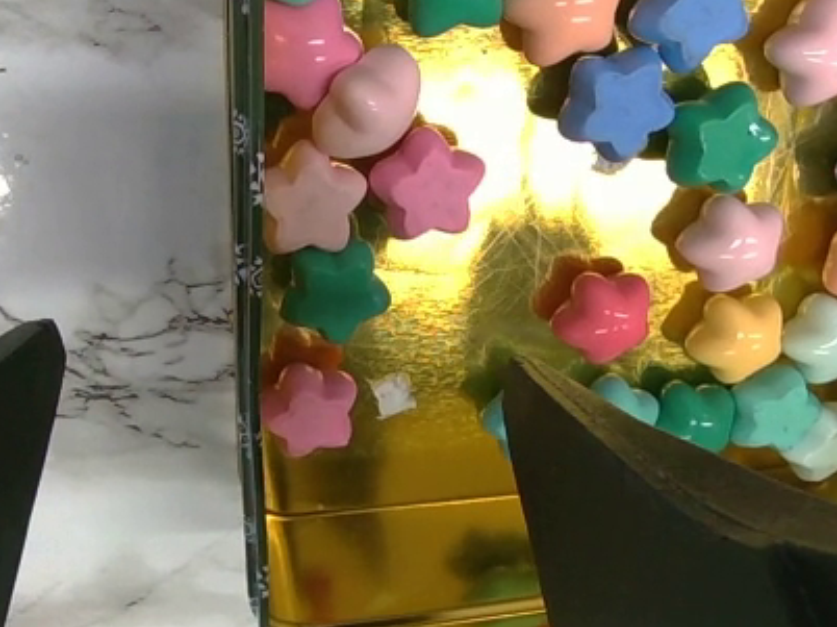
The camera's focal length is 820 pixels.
[INFO] the gold tin at <390, 550> lateral offset from jaws: 2.7 cm to the right
